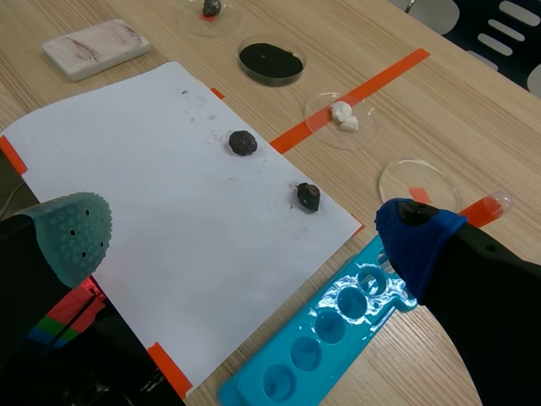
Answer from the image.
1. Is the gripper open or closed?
The gripper is open, with its two fingers spread wide apart.
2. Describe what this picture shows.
Two gripper fingers, one with a teal tip and one with a blue tip, reach over a light wooden table with a taped-down white sheet holding two dark lumps, a blue rack with round holes, and several clear round dishes, one with white chunks and another with black material.
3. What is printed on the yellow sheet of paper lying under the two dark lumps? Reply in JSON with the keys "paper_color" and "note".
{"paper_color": "white", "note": "The sheet under the two dark lumps is white, not yellow, and it has no visible printing, only some dark smudges."}
4. Camera distance of the blue tube rack at (338,331) in mm?
253
